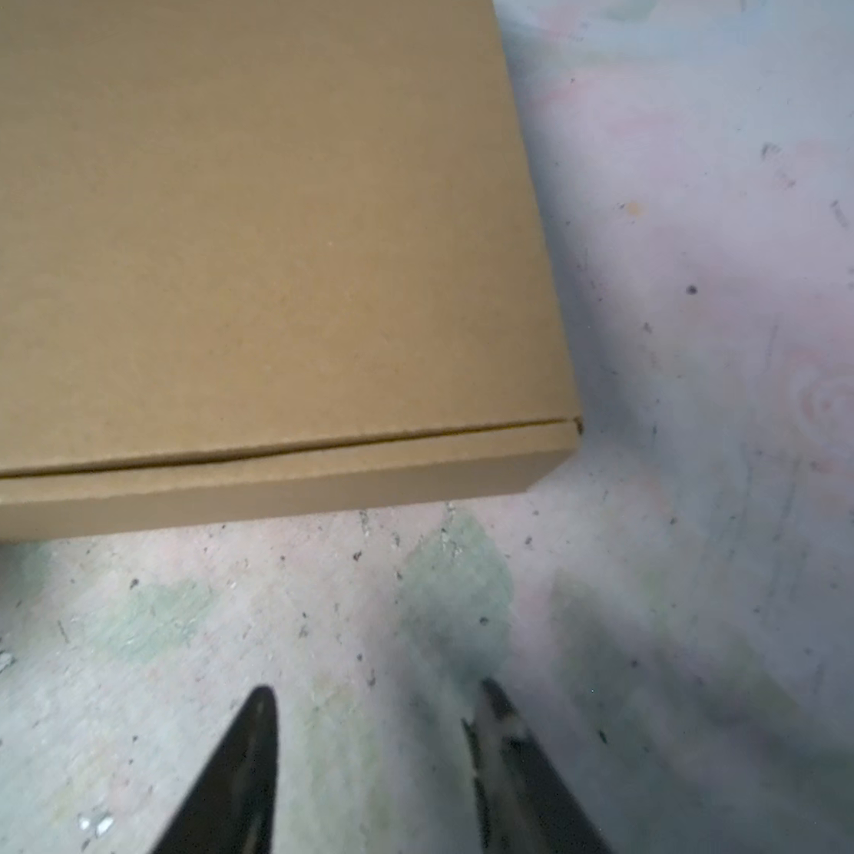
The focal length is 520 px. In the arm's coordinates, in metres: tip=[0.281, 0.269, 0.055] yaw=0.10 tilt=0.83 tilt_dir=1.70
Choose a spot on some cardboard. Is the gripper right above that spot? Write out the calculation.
Cardboard: pixel (105, 253)
Where the gripper would land: (368, 683)
Gap right in the picture ≈ -0.060 m
Gap up in the picture ≈ 0.085 m
Picture right, in the arm's axes = (cos(yaw), sin(yaw)) = (cos(0.10), sin(0.10)) = (0.995, 0.100)
Picture up, in the arm's axes = (-sin(yaw), cos(yaw)) = (-0.100, 0.995)
Move = gap right * picture right + gap up * picture up = -0.060 * (0.995, 0.100) + 0.085 * (-0.100, 0.995) = (-0.068, 0.079) m
Goal = tip + move = (0.281, 0.269) + (-0.068, 0.079) = (0.213, 0.348) m
Length of the move = sqrt((-0.068)^2 + 0.079^2) = 0.104 m
Lined up (within 0.02 m)? 0.104 >= 0.02, so no
